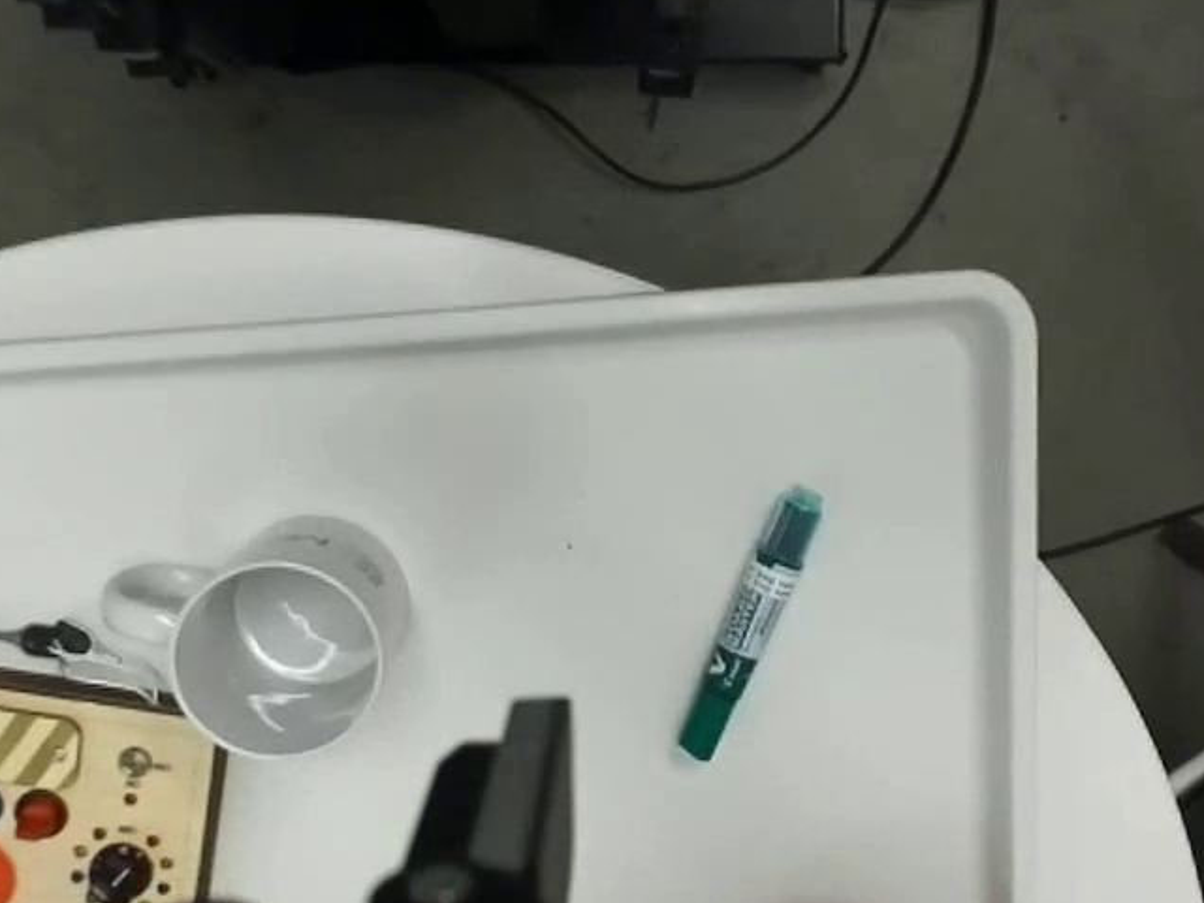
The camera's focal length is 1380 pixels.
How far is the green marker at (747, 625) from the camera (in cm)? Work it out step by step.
Physical size ≈ 13.5 cm
Edge pixels: (688, 753), (810, 492)
Size in pixels = sqrt((810 - 688)^2 + (753 - 492)^2) = 288 px
Depth = focal length * physical size / size in pixels = 1380 * 13.5 / 288 = 64.7 cm
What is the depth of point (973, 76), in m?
1.386
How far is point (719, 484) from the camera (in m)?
0.631
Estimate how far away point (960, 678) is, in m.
0.659
